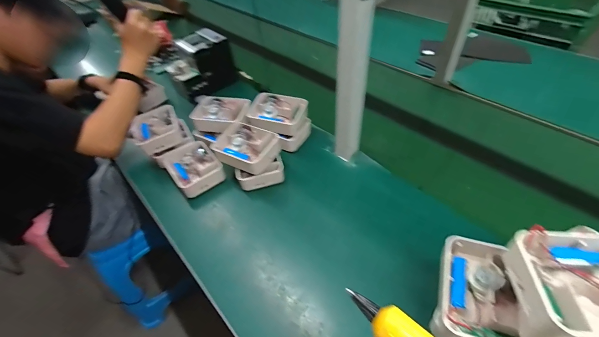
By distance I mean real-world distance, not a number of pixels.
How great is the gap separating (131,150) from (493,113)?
932 millimetres

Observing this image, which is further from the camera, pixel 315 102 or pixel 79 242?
pixel 315 102

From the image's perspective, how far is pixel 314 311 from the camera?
1.551ft

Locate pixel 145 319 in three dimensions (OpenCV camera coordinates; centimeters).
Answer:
(-58.3, 57.1, 109.9)

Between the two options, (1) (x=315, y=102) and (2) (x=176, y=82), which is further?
(1) (x=315, y=102)

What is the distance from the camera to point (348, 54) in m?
0.506

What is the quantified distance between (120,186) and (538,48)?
125.7 cm

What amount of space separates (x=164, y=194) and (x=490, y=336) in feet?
2.111

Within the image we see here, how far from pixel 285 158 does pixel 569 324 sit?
1.733ft

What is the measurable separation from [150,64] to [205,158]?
1.914 feet

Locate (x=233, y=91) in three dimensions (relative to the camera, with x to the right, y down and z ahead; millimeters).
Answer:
(-223, -260, 977)

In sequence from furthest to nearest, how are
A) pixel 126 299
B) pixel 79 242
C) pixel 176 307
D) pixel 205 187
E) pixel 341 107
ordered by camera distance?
pixel 176 307 > pixel 126 299 > pixel 79 242 > pixel 205 187 > pixel 341 107

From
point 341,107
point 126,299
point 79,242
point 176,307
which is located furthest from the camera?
point 176,307

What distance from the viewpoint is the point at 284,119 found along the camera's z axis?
708 mm

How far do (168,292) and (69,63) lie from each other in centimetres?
95.7

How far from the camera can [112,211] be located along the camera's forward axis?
811 millimetres

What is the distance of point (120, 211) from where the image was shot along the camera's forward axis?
2.706ft

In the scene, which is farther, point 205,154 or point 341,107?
point 205,154

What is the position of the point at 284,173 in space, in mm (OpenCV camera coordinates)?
(-34, 11, 664)

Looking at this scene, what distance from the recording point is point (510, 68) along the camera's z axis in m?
0.889

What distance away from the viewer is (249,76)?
37.58 inches

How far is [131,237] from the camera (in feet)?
2.951

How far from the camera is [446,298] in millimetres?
355
